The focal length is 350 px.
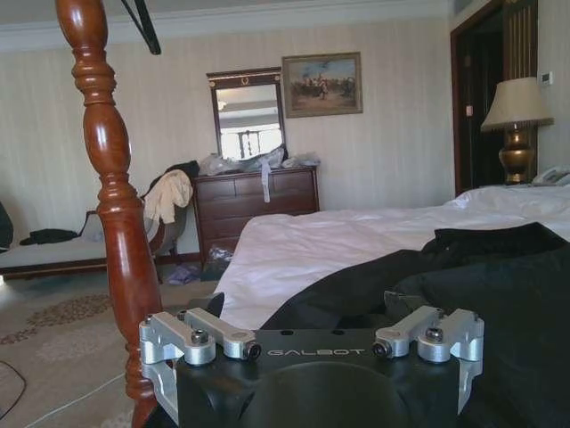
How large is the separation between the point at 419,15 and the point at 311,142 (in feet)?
5.647

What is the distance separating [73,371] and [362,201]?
3003mm

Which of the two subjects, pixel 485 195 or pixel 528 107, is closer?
pixel 485 195

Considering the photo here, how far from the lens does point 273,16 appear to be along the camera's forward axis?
3.560 metres

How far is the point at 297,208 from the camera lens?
10.891 feet

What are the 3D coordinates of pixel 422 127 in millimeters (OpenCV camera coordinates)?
(1467, -980, 3777)

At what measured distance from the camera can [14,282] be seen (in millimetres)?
3559

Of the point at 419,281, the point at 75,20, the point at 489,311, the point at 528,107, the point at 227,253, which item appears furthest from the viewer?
the point at 227,253

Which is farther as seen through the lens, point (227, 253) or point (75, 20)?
point (227, 253)

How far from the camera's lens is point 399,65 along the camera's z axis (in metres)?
3.683

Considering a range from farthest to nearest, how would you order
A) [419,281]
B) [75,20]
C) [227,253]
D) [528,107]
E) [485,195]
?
[227,253] → [528,107] → [485,195] → [75,20] → [419,281]

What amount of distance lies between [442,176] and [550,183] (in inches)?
67.19

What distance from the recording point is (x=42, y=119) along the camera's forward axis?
358.0 cm

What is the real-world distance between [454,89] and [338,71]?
1242 millimetres

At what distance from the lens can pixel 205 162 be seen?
3.322m

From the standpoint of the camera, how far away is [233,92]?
11.736 feet

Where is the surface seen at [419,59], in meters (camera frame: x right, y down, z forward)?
(1.397, -1.684, 3.684)

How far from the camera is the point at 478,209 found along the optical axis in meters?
1.618

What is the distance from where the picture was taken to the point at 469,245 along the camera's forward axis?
1.928ft

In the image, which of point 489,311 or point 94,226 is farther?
point 94,226

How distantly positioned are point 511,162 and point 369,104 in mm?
1643

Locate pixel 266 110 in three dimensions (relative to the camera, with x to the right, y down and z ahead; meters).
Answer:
(-0.208, -1.122, 3.626)

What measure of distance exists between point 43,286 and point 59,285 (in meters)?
0.165
